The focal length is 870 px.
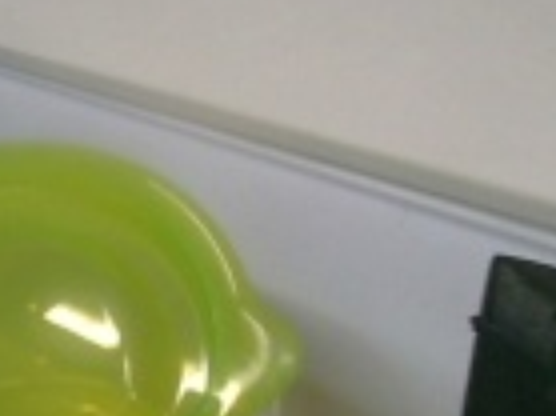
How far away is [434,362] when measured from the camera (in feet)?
0.657

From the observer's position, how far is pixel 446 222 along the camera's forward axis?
0.745 ft

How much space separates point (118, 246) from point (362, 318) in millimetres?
75

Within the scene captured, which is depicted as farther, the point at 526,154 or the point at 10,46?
the point at 10,46

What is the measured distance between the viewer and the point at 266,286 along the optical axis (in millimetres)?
220

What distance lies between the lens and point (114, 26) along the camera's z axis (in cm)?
28.2

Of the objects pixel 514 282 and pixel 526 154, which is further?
pixel 526 154

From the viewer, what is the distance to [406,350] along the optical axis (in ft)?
0.666

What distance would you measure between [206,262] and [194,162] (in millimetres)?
112

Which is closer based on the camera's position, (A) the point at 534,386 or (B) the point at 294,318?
(A) the point at 534,386

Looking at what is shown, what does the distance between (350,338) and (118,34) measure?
0.130 meters

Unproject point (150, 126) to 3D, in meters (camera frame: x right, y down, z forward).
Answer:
(-0.040, -0.025, 0.266)

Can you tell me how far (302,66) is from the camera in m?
0.255

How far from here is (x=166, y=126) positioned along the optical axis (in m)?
0.264

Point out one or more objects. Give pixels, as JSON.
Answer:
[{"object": "container", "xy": [54, 374]}]

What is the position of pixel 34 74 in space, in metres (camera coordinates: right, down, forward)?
(-0.081, -0.045, 0.285)

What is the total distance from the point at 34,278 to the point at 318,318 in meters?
0.075

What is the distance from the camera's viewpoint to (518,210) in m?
0.216
